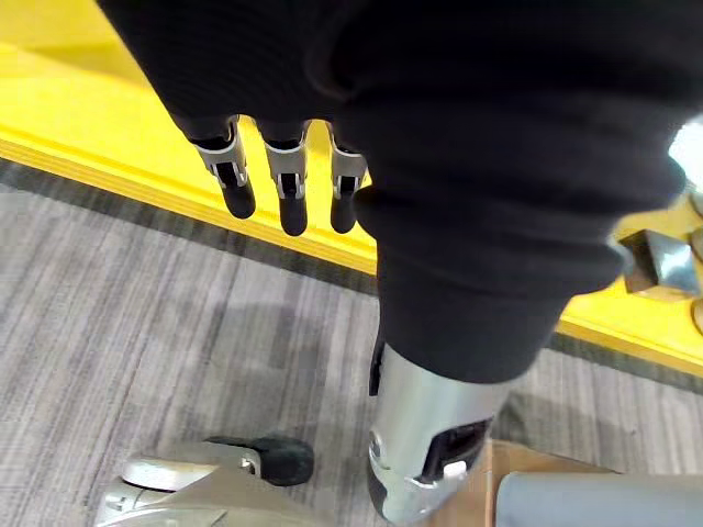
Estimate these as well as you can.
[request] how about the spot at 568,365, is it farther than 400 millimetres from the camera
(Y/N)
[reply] Y
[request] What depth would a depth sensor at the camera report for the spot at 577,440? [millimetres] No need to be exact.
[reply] 695 millimetres
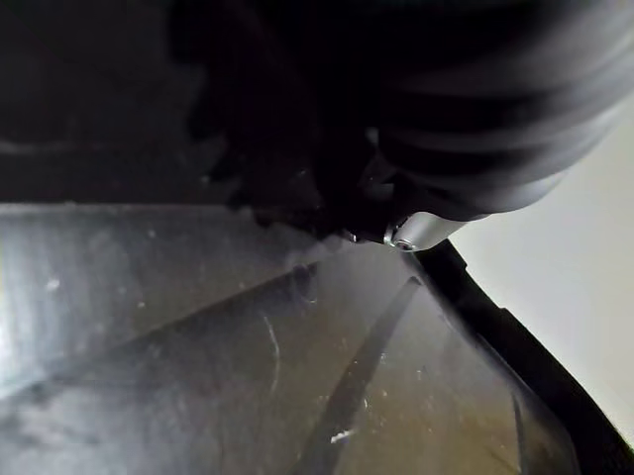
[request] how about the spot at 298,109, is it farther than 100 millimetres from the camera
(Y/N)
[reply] N
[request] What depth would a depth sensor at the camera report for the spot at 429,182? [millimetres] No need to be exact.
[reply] 85 millimetres
